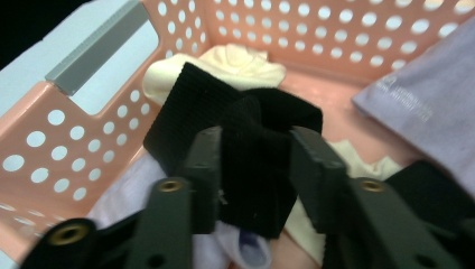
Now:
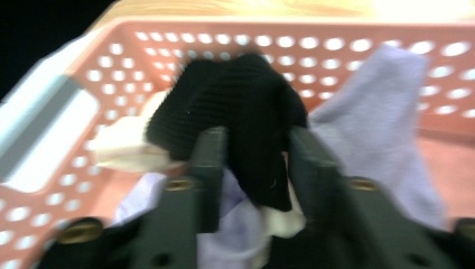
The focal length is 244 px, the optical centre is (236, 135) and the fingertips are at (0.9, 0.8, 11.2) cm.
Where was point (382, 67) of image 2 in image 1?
out of view
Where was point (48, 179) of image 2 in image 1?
[106, 106]
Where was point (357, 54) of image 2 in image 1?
[456, 16]
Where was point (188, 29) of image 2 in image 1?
out of view
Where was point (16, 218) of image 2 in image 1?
[73, 136]
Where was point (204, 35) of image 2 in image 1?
out of view
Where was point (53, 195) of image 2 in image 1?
[107, 124]
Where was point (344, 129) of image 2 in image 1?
[423, 95]
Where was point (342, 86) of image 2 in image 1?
[428, 48]
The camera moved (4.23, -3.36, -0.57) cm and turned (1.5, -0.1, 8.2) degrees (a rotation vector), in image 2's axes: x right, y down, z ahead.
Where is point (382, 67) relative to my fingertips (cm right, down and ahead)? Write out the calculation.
Same point in image 1: out of view, so can't triangulate
Depth: about 13.1 cm
Right of the camera = (x - centre x) * depth / focal length = (382 - 236) * 13.1 / 244 = 7.8 cm
Down from the camera = (y - centre y) * depth / focal length = (67 - 135) * 13.1 / 244 = -3.7 cm
Offset = (right, down, depth) - fingertips = (7.8, -3.7, 13.1) - (0.9, 0.8, 11.2) = (6.9, -4.5, 1.9) cm
Between the fingers? no
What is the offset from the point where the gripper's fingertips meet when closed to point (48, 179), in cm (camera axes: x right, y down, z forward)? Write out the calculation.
Same point in image 1: (106, 106)
Lens distortion: small
Corrected for the turn = (106, 106) rotated by (-1.5, 0.1, -8.2) degrees = (104, 131)
Disparity in x = 104 - 48 = 56 px
Pixels from centre = 104 - 236 = -132 px
Depth = (focal length * move right - pixels from centre * move ahead) / disparity = (244 * 4.23 - (-132) * (-0.57)) / 56 = (1032.12 - 75.24) / 56 = 956.88 / 56 = 17.1 cm
Right of the camera: about -13.3 cm
Down from the camera: about 3.2 cm
Offset = (right, down, depth) - fingertips = (-13.3, 3.2, 17.1) - (0.9, 0.8, 11.2) = (-14.2, 2.4, 5.9) cm
Between the fingers? no
